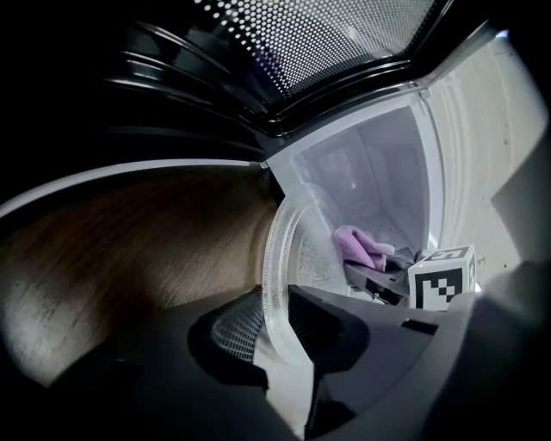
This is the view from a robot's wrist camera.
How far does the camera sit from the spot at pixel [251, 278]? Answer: about 0.111 m
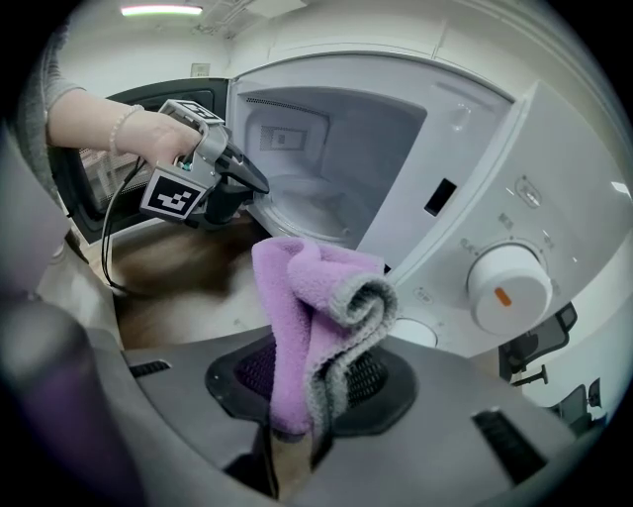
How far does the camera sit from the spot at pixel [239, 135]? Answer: about 0.211 m
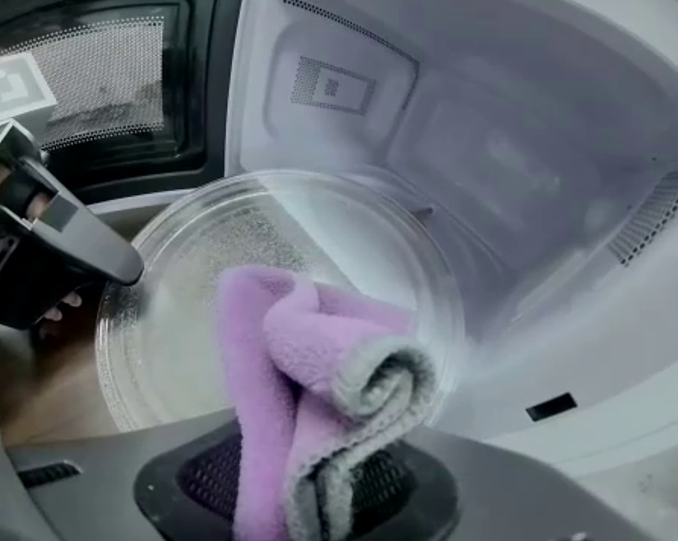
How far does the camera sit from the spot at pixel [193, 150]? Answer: about 0.195 m
